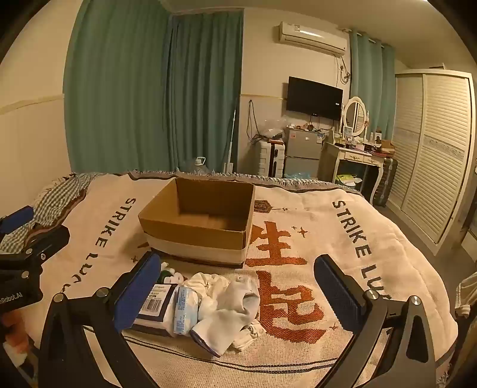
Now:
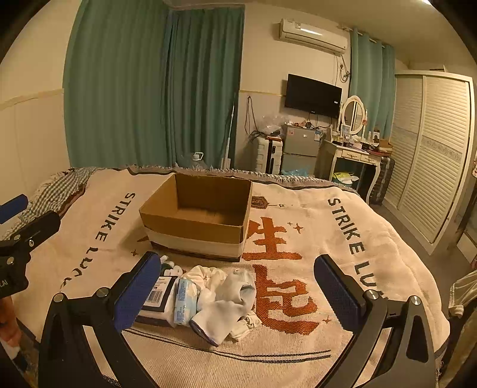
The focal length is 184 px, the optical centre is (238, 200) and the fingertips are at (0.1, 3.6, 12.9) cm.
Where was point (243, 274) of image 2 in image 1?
[246, 281]
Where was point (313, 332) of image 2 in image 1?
[319, 340]
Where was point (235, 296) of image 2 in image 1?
[237, 304]
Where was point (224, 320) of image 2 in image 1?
[226, 329]
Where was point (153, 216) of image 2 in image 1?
[153, 222]
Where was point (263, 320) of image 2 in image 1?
[268, 328]
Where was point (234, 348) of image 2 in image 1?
[236, 358]
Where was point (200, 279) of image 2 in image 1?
[201, 287]
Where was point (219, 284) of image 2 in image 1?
[222, 292]
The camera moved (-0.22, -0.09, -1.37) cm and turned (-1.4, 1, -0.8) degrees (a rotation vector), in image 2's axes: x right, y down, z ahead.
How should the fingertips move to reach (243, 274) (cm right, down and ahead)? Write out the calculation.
In image 1: (246, 281)
Lens distortion: small
Without the rotation = (246, 281) rotated by (1.4, -1, 0.8) degrees = (242, 276)
Parallax in y = 276 - 274 = 2 px, too small to triangulate
Estimated depth: about 27.0 cm
Right of the camera: about 0.8 cm
Down from the camera: about 11.5 cm
From the fingertips = (right, down, depth) - fingertips = (0.8, 11.5, 27.0) - (0.1, 3.6, 12.9) = (0.7, 7.9, 14.1) cm
Is that point where the fingertips would close? no
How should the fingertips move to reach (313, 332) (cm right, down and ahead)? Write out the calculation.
In image 1: (319, 340)
Lens distortion: too large to triangulate
Estimated depth: about 23.1 cm
Right of the camera: about 12.6 cm
Down from the camera: about 22.1 cm
From the fingertips = (right, down, depth) - fingertips = (12.6, 22.1, 23.1) - (0.1, 3.6, 12.9) = (12.5, 18.5, 10.2) cm
Is that point where the fingertips would close? no
